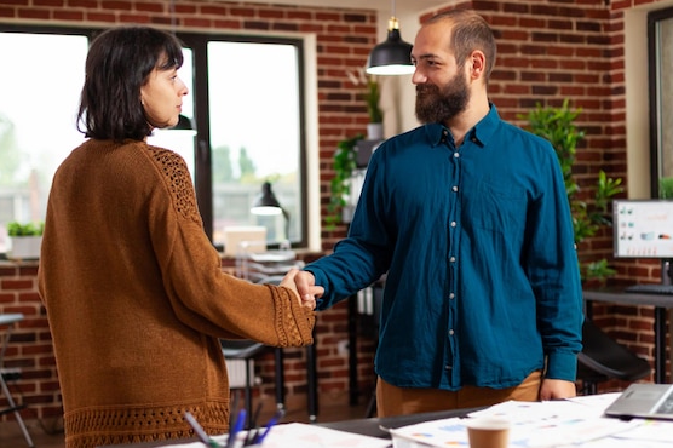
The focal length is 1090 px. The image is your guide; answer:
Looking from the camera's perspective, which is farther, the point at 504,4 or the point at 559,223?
the point at 504,4

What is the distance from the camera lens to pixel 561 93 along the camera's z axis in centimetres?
647

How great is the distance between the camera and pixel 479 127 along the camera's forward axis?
279 centimetres

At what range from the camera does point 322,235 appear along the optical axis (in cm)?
726

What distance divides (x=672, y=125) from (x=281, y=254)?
2478 millimetres

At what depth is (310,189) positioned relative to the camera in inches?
289

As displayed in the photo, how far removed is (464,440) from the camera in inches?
76.9

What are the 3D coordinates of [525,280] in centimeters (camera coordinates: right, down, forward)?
(47, 14, 271)

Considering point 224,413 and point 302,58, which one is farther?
point 302,58

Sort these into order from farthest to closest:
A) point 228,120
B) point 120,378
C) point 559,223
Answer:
point 228,120
point 559,223
point 120,378

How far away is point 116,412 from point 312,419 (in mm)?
4342

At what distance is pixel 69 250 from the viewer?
7.65 feet

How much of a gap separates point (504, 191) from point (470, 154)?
135mm

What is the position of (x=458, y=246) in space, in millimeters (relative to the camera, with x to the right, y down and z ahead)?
(300, 55, 2688)

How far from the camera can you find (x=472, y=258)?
268 centimetres

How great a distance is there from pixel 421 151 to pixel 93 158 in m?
0.88

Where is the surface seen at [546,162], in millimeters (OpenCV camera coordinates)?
(535, -156, 2775)

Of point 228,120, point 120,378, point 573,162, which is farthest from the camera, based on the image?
point 228,120

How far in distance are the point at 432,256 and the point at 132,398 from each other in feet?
2.72

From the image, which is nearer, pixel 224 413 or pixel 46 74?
pixel 224 413

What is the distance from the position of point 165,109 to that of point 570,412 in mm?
1080

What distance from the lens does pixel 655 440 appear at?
195 centimetres

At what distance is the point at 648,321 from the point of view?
6293mm
